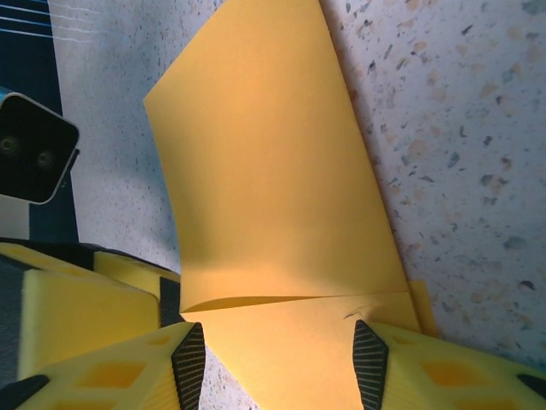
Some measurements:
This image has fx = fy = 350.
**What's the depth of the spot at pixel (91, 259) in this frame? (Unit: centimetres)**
around 17.0 cm

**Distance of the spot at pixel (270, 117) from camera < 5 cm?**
no

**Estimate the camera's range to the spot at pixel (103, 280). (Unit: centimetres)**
around 11.2 cm

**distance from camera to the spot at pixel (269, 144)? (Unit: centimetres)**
around 11.4 cm

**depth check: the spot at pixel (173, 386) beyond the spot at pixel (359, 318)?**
no

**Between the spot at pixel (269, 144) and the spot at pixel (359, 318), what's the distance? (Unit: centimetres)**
around 6.0 cm

